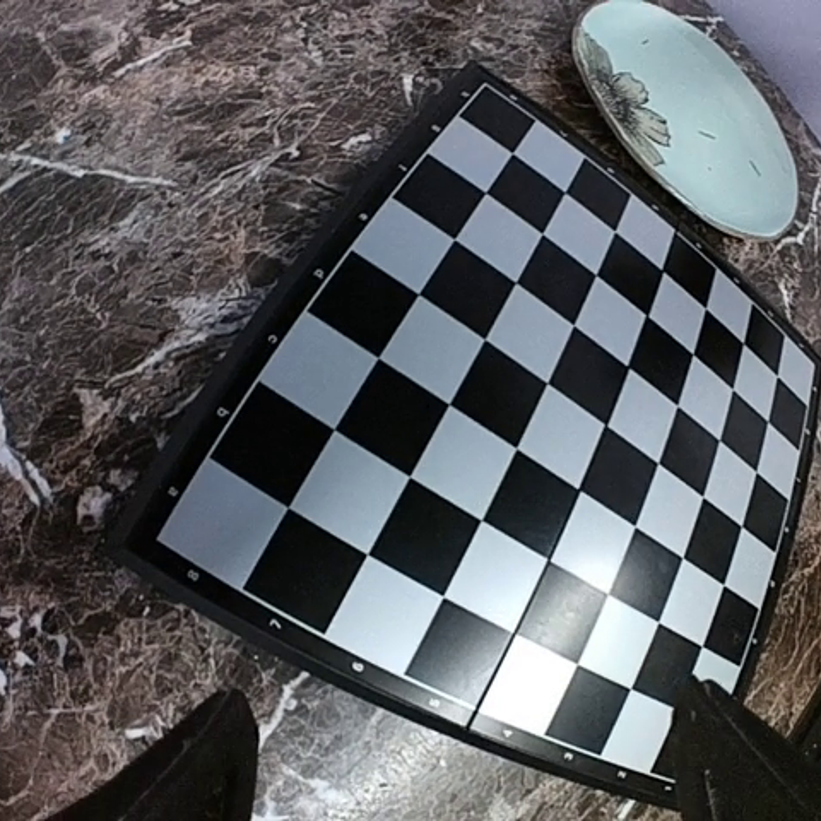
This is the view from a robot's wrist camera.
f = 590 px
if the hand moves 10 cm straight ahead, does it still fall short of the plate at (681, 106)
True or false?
true
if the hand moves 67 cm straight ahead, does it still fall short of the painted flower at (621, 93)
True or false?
false
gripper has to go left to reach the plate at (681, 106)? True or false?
false
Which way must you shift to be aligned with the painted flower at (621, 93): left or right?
Right, that's it.
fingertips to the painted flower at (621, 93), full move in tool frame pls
The gripper should go 10.0 cm right, 13.9 cm up and 30.7 cm forward.
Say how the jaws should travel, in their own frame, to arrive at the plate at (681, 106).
Measured from the fingertips in gripper coordinates, the plate at (681, 106) lies 15.1 cm right, 13.8 cm up and 33.4 cm forward.
